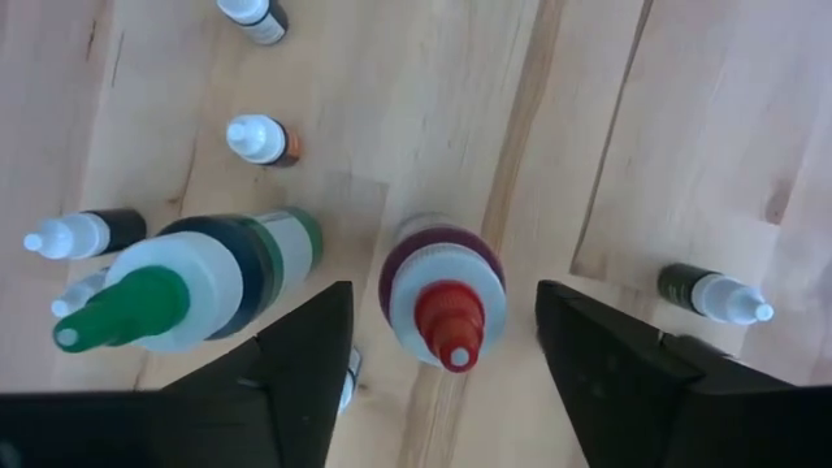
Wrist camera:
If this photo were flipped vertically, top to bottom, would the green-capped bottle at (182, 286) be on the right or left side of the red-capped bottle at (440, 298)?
Left.
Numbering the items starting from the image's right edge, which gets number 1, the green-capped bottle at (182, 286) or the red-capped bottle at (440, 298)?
The red-capped bottle.
